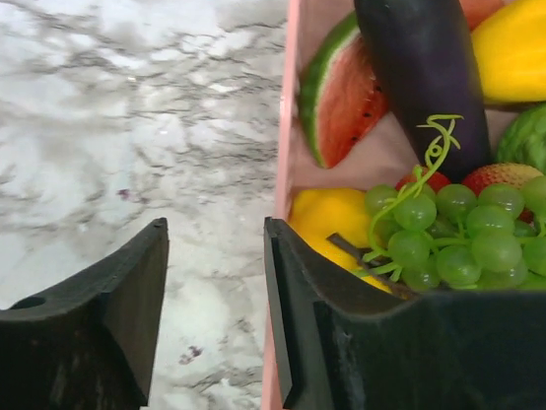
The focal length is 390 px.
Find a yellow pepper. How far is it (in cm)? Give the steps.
Pixel: (510, 40)
Endpoints: (509, 4), (509, 102)
Size in the image = 102 - 4 = 98 px
True size: about 5.3 cm
Distance = focal length * true size / size in the image = 390 * 5.3 / 98 = 21.1 cm
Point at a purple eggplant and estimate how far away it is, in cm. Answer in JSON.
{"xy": [411, 19], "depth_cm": 18.3}
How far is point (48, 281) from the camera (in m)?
0.316
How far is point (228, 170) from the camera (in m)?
0.286
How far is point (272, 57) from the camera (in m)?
0.273
